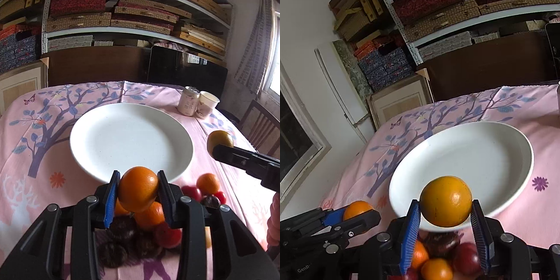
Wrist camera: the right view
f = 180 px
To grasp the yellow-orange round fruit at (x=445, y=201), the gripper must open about 37 millimetres.
